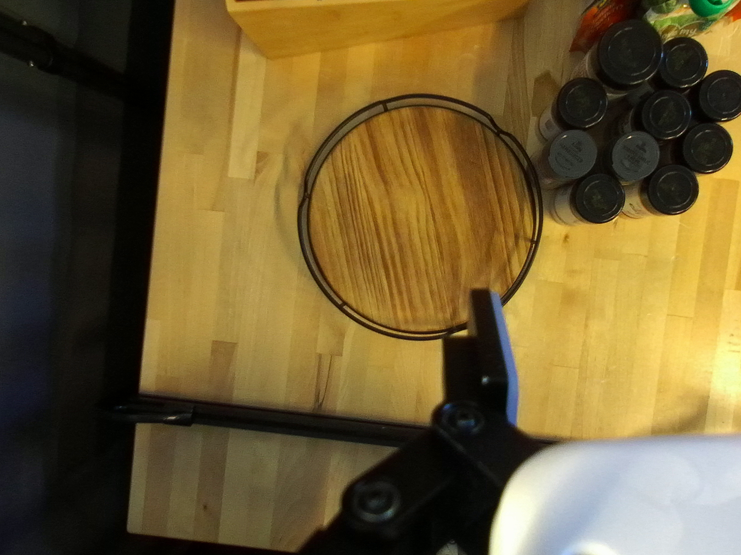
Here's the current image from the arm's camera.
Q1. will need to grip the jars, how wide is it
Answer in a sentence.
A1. The jars are approximately 2.0 inches in width.

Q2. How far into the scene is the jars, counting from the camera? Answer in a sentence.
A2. The depth of the jars is 19.5 inches.

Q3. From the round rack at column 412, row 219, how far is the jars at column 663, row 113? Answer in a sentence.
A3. The estimated distance from the jars to the round rack is 9.8 inches.

